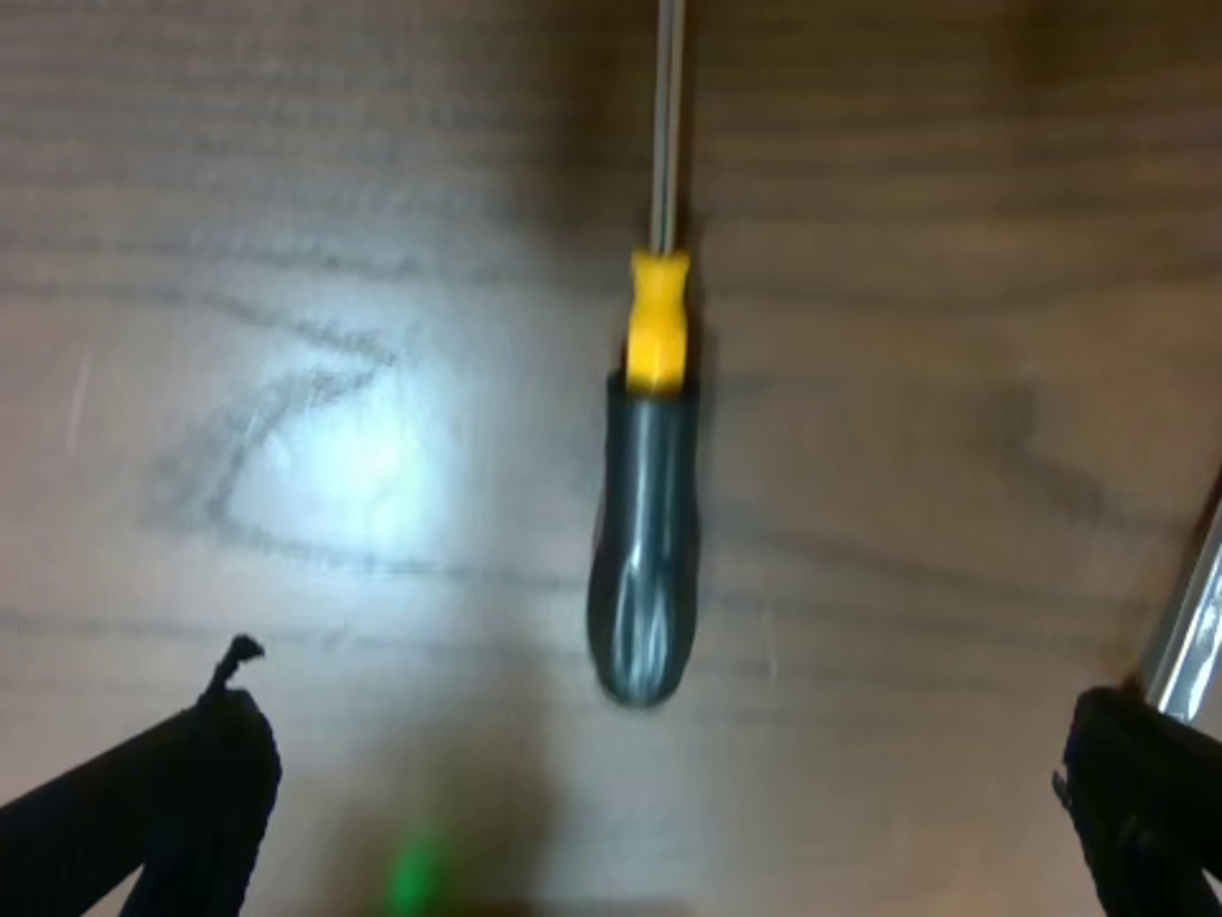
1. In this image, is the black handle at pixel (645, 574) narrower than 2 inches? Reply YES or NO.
YES
